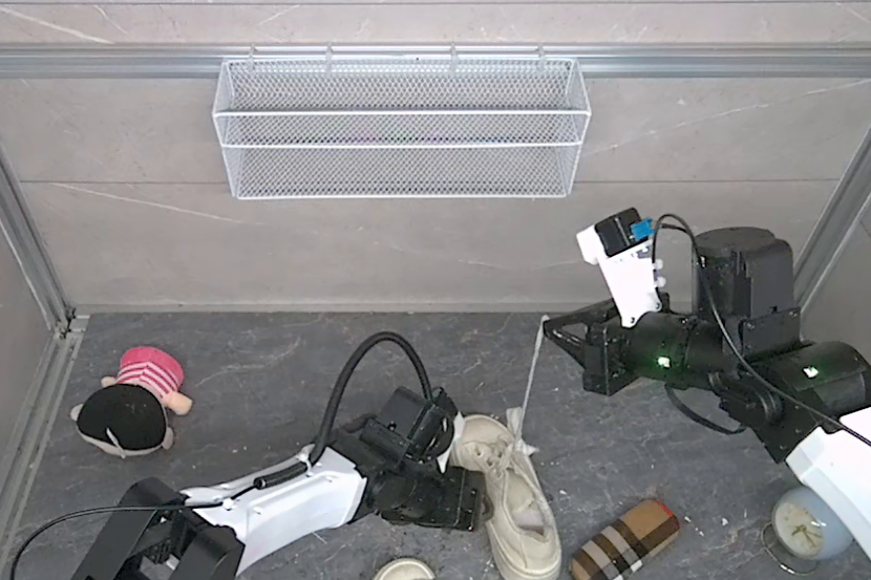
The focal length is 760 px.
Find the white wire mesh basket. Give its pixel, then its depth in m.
(274, 142), 0.956 m
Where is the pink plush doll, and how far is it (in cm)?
(129, 411), 99.3 cm
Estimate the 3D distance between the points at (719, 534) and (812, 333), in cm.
46.9
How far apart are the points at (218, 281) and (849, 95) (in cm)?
92.2
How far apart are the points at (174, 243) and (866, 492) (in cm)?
97.5
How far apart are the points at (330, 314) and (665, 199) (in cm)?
53.5
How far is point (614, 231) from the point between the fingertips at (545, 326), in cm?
13.7
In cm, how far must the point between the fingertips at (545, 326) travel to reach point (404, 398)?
15.3
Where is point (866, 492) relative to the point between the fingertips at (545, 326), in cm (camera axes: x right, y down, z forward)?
14.9, 12.0, -25.7
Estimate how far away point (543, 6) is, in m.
0.90
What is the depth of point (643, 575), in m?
0.94
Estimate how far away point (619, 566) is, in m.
0.92
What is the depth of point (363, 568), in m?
0.95
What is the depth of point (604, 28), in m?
0.92
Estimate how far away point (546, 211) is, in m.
1.13
